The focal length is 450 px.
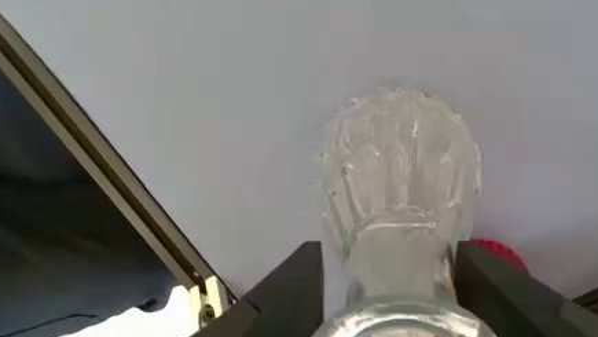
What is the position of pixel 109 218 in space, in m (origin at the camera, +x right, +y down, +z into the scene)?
(-0.233, 0.062, 0.581)

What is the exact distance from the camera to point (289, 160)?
0.218 m

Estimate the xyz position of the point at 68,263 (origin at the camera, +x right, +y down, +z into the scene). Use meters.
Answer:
(-0.279, 0.117, 0.573)

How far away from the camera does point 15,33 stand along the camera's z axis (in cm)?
22.9

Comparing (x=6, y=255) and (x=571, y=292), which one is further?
(x=6, y=255)

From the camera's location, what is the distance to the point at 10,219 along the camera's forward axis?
0.570m

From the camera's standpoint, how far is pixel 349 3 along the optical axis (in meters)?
0.191

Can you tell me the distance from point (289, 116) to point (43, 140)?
477 mm

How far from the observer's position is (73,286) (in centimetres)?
58.0

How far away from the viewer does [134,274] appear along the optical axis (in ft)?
1.975

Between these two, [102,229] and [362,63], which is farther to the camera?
[102,229]

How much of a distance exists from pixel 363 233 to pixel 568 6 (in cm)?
14.4

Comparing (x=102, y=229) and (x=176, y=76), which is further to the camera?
(x=102, y=229)

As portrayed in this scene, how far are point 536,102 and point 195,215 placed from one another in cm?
17.3

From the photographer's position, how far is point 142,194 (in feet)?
0.795

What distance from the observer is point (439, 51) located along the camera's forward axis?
0.619 ft

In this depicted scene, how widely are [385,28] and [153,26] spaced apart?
10.5 cm

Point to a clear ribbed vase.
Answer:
[402, 191]
